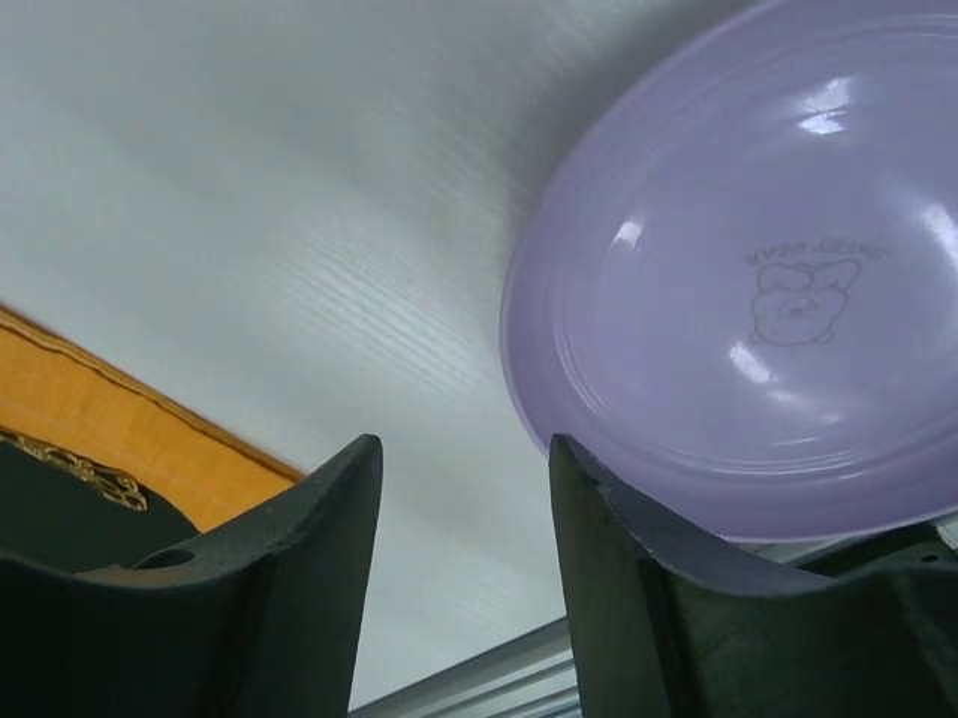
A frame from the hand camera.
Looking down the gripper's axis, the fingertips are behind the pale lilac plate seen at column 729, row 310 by 0.06 m.
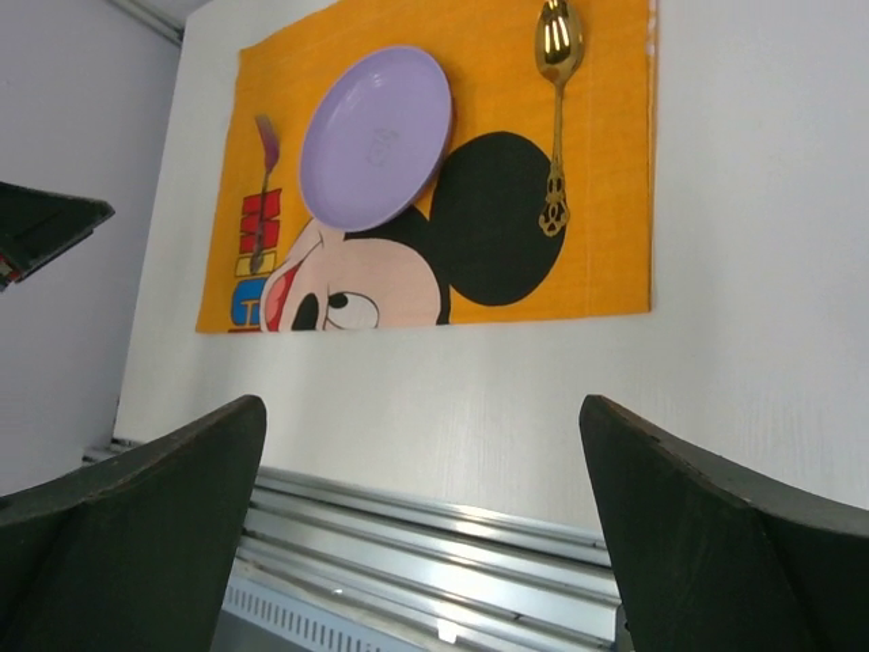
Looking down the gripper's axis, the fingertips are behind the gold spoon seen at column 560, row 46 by 0.38 m.
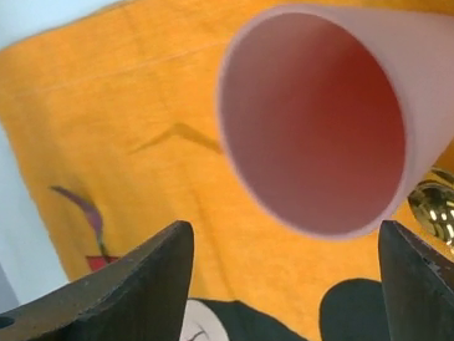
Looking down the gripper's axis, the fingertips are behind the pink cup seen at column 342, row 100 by 0.10 m.
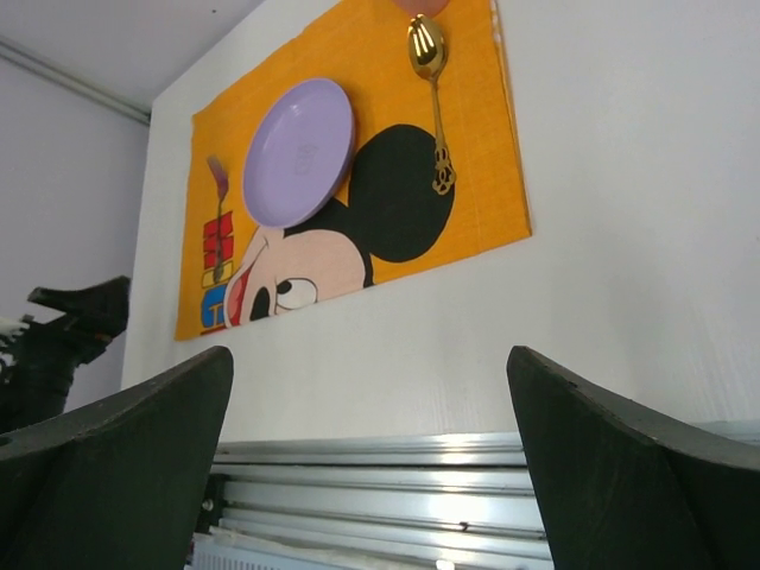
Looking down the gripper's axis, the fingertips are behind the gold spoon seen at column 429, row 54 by 0.41 m.
